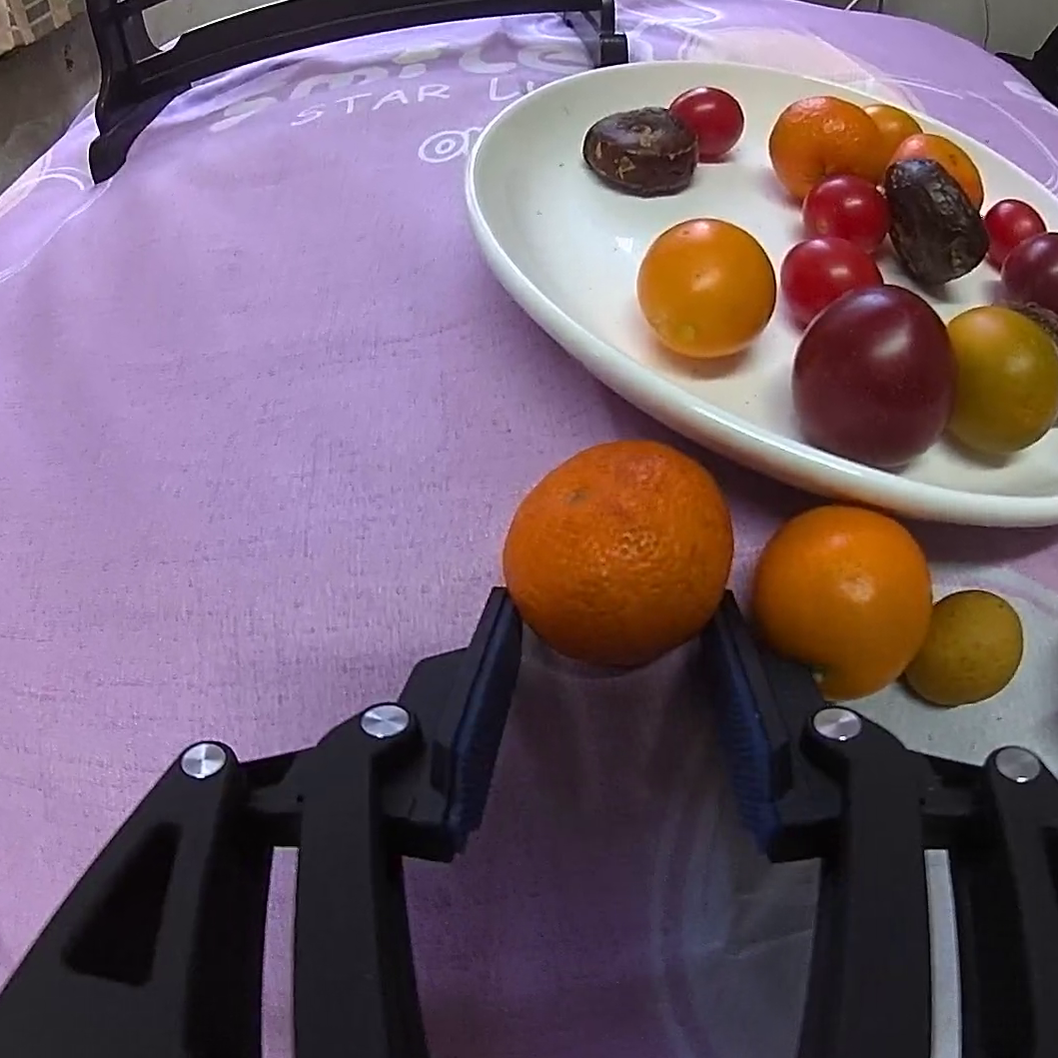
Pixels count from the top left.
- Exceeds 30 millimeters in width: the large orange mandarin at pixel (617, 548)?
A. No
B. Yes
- B. Yes
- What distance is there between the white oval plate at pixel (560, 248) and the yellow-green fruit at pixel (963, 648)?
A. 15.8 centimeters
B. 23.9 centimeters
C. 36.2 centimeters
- A. 15.8 centimeters
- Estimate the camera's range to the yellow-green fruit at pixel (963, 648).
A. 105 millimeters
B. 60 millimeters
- A. 105 millimeters
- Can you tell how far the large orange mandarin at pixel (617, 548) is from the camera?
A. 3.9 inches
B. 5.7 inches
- A. 3.9 inches
